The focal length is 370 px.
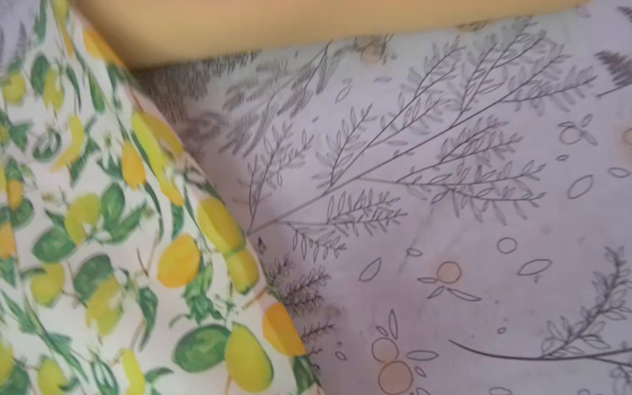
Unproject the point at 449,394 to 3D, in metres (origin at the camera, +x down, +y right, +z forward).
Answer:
(0.068, 0.049, 0.132)

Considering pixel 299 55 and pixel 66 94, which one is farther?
pixel 66 94

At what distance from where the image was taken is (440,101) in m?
0.167

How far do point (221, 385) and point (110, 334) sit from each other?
0.063m

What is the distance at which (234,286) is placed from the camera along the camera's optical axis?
14.4 cm

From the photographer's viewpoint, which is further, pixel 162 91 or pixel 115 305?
pixel 162 91

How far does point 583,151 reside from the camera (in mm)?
146

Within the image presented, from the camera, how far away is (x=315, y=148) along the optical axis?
0.576 ft

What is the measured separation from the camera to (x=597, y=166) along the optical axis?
0.470ft

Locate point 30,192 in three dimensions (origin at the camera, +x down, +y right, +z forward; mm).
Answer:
(-2, -163, 207)

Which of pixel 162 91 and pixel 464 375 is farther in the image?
pixel 162 91

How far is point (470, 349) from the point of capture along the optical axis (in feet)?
0.441

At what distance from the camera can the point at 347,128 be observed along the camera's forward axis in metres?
0.174

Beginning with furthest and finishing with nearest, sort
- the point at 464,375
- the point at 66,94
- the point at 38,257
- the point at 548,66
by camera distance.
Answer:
1. the point at 66,94
2. the point at 38,257
3. the point at 548,66
4. the point at 464,375

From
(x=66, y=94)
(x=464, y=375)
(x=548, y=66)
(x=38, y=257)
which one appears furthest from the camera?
(x=66, y=94)

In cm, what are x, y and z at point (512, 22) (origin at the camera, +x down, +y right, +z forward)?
(-6.8, 8.3, 16.9)

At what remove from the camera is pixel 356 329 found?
146mm

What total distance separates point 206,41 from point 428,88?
105mm

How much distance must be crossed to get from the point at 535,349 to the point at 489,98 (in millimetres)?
94

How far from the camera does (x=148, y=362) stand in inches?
5.99

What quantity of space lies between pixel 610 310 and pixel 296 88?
0.498 feet

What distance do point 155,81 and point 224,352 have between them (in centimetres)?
14.7

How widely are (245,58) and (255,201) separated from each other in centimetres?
7.4
